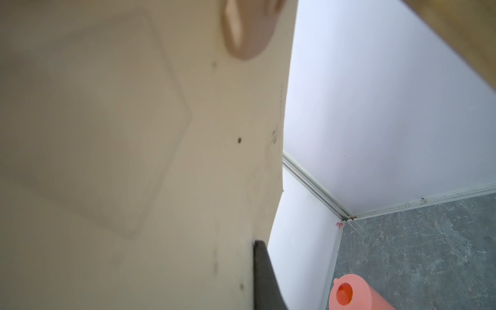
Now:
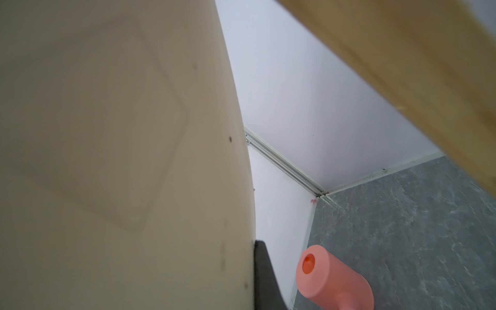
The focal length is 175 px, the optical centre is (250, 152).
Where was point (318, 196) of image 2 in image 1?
[344, 220]
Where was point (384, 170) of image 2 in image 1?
[424, 200]
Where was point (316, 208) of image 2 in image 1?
[343, 233]
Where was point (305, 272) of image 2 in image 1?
[341, 303]
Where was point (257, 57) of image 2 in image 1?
[296, 75]
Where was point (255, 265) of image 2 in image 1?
on the gripper
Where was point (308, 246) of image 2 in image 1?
[337, 273]
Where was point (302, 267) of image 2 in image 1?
[336, 297]
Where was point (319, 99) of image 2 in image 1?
[358, 120]
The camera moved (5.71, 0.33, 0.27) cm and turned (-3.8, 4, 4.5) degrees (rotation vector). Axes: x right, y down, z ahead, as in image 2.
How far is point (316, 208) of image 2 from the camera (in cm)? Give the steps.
Same point in image 1: (343, 233)
Lens distortion: small, but non-square pixels can throw off triangulation
Depth by eye ≈ 66.1 cm
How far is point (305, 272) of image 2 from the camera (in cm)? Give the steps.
Same point in image 1: (341, 303)
Lens distortion: small, but non-square pixels can throw off triangulation
Depth by eye ≈ 37.5 cm
